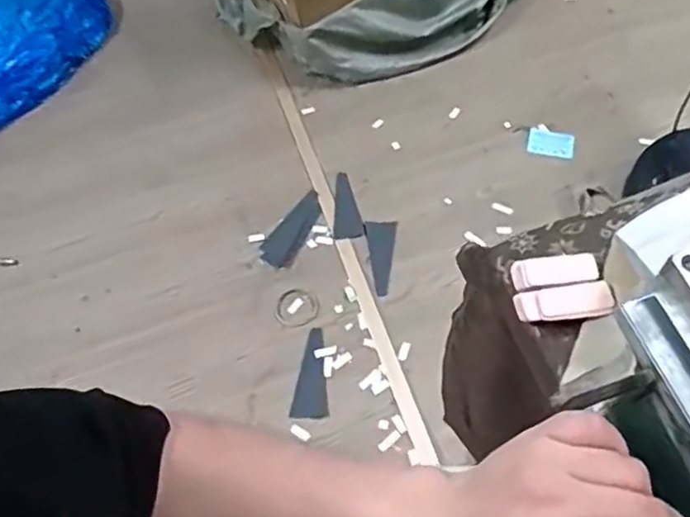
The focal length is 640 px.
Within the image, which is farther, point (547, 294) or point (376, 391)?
point (376, 391)

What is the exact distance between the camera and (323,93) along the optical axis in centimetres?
164.8

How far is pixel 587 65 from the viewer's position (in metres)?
1.500

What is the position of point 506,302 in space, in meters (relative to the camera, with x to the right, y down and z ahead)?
(0.121, 0.033, 0.472)

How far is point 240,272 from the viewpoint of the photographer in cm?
138.3

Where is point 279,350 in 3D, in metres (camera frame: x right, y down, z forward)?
(-0.127, 0.181, 1.275)

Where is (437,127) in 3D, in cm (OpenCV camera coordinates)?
(22.7, -32.0, 155.7)

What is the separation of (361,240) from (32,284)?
0.716m

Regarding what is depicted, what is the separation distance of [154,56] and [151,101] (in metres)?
0.126

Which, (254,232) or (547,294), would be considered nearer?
(547,294)

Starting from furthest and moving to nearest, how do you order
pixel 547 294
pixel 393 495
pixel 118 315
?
pixel 118 315 > pixel 547 294 > pixel 393 495

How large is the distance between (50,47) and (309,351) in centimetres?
105.6

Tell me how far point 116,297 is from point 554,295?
1126 mm

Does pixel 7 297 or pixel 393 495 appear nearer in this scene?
pixel 393 495

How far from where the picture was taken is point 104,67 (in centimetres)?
164.8

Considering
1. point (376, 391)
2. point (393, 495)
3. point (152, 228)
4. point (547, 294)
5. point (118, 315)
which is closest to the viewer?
point (393, 495)

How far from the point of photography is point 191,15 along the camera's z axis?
1.730 metres

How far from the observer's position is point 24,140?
5.051 ft

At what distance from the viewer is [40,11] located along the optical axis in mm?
1660

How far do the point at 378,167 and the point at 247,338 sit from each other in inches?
20.42

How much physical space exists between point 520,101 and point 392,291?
56.9 cm

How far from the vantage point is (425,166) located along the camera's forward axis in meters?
1.527

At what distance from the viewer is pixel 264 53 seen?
1667 mm
